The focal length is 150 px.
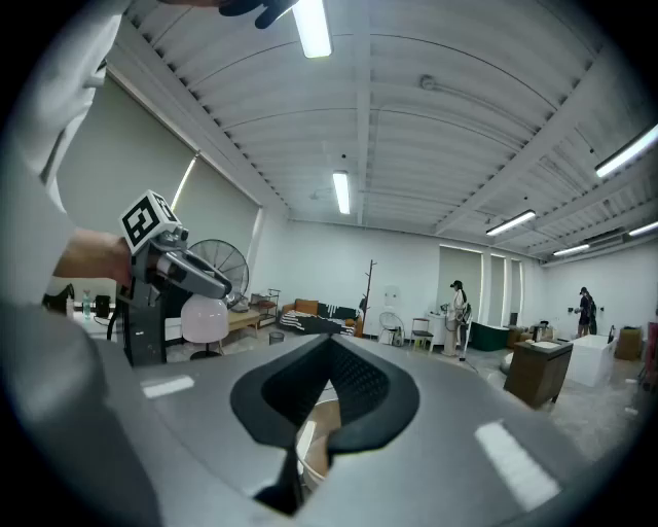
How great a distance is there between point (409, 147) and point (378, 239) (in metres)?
2.435

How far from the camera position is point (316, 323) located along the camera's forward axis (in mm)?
3098

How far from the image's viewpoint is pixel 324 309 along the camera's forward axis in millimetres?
3686

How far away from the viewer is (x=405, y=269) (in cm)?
361.4

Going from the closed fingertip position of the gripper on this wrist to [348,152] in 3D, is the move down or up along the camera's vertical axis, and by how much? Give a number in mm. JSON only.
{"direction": "up", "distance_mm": 1527}

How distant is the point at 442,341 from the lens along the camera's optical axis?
110.25 inches

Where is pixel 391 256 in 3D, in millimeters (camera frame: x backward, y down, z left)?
(-3708, -84, -1486)

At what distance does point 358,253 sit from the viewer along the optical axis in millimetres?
3827

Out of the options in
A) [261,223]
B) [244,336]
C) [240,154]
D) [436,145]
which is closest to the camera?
[436,145]

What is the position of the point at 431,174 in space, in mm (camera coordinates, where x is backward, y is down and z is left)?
(-1900, -1269, -1480)

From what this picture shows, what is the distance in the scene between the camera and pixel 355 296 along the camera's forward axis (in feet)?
12.046

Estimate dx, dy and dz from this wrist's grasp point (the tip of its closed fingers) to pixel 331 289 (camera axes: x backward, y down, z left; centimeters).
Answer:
(-367.1, 67.4, -1.6)

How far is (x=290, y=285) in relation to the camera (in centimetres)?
391.5

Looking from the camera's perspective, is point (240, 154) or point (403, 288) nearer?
point (240, 154)

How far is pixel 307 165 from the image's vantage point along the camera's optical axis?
225.4cm

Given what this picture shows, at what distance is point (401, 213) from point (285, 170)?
2581mm

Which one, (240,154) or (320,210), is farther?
(320,210)

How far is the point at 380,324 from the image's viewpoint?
3.286 metres

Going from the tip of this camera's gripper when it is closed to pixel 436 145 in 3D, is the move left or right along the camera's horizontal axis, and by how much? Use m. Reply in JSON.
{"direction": "right", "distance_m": 1.257}

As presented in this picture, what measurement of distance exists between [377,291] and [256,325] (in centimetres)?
272.9

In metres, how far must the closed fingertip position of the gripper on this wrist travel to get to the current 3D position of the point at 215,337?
0.194

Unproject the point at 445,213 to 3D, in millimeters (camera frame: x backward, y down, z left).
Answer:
(-2798, -990, -2430)

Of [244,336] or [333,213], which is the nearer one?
[244,336]

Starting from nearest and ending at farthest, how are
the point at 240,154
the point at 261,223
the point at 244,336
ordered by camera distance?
the point at 240,154
the point at 244,336
the point at 261,223

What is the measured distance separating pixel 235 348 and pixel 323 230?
3.231 m

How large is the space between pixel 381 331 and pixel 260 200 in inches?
149.54

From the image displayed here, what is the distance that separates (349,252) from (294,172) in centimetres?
221.9
